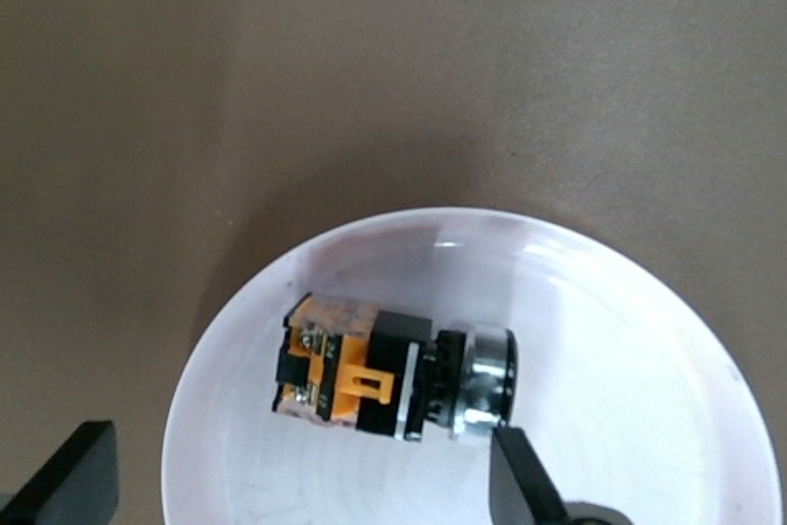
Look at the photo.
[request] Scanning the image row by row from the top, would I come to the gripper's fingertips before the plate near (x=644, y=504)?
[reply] Yes.
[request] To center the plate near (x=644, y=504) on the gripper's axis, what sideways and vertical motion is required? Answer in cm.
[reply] Right by 10.3 centimeters / down by 3.6 centimeters.
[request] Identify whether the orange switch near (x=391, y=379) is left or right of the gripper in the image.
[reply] Right.
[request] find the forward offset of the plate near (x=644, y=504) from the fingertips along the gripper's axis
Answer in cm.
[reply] 2.9 centimeters.
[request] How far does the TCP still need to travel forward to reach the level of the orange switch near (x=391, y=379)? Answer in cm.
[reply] 1.3 centimeters.
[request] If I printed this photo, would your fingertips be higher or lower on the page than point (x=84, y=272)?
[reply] Lower.
